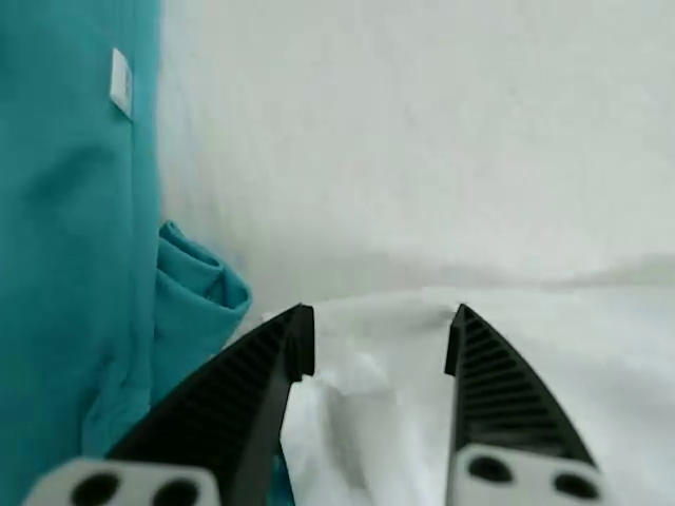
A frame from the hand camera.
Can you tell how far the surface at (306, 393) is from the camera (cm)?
about 15.9 cm

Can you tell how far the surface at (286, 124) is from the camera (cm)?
about 14.2 cm

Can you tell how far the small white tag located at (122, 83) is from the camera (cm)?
about 13.9 cm

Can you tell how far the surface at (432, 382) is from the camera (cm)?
about 15.5 cm

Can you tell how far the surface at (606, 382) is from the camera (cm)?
about 15.2 cm

